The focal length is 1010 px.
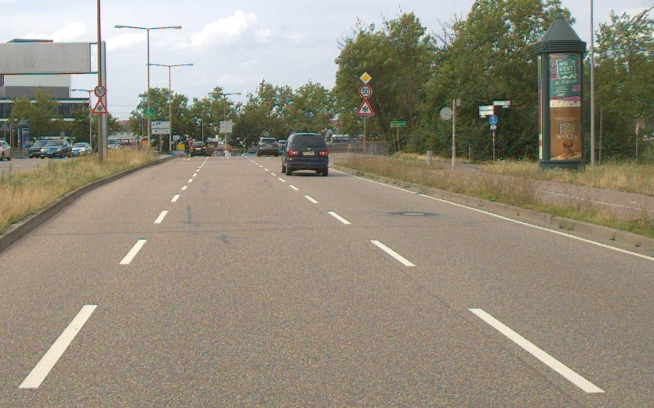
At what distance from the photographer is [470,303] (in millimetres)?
9668

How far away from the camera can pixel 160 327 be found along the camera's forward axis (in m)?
8.17

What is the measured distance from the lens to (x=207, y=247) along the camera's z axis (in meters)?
14.1

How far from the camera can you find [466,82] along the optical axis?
6920 centimetres

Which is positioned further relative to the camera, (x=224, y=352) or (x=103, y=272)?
(x=103, y=272)

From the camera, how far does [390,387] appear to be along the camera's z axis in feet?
21.0

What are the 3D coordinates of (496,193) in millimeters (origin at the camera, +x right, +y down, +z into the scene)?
(3918, -239, 23935)

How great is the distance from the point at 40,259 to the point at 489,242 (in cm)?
668

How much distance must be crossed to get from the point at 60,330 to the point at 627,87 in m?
58.6

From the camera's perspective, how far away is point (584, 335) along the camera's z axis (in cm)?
814

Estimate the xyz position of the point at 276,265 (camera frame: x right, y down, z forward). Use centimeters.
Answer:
(-61, 70, 1211)

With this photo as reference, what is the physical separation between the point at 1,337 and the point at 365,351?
8.97 feet

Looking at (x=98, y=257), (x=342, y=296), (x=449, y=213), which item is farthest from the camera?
(x=449, y=213)

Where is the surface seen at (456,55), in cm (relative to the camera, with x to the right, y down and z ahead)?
(921, -1012, 7252)

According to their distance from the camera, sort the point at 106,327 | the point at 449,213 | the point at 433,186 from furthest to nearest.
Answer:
the point at 433,186
the point at 449,213
the point at 106,327

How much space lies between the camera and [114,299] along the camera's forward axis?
9.40m

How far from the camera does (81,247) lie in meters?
13.8

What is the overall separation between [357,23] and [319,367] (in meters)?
72.6

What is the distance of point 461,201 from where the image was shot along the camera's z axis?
84.2ft

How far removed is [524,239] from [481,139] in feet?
163

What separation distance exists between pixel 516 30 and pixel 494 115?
5.69m

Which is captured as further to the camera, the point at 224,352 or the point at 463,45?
the point at 463,45

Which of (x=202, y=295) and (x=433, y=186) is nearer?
(x=202, y=295)
